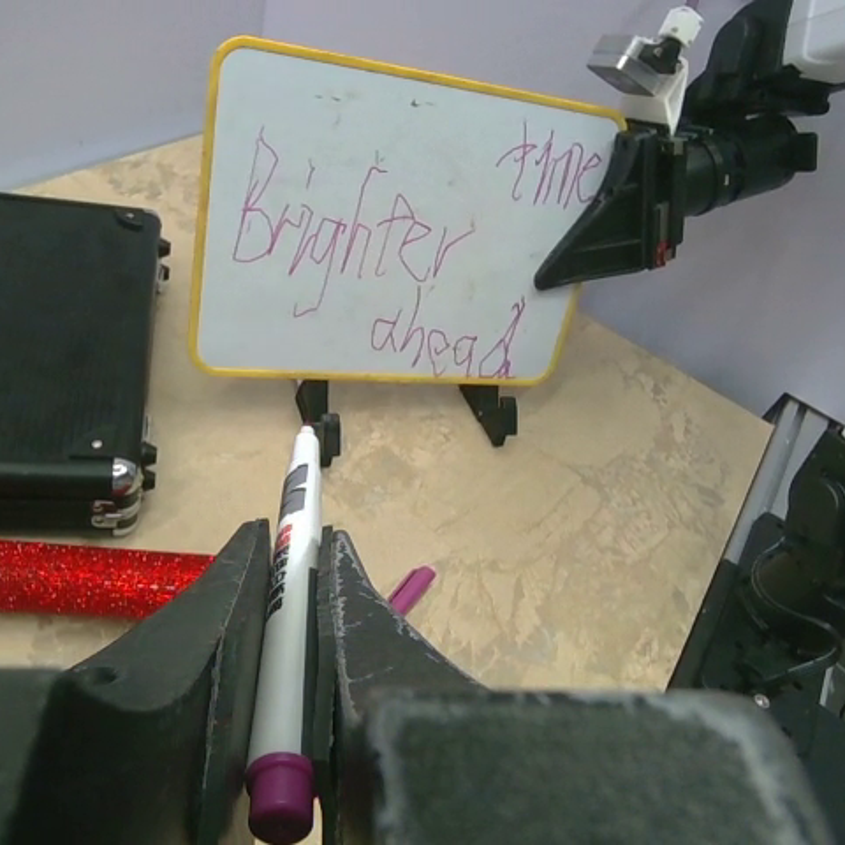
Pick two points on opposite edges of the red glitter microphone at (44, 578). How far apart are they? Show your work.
Real size ≈ 3.6 cm
Edge pixels: (42, 613), (46, 544)
Size in pixels = √((46 - 42)² + (613 - 544)²) = 69 px
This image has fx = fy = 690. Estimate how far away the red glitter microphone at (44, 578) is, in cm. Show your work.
Depth = focal length · real size / size in pixels = 690 · 3.6 / 69 = 36.0 cm
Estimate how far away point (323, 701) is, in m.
0.097
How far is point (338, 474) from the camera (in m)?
0.502
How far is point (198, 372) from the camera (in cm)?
54.4
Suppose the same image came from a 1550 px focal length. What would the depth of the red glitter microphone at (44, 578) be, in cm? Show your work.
Depth = focal length · real size / size in pixels = 1550 · 3.6 / 69 = 80.9 cm
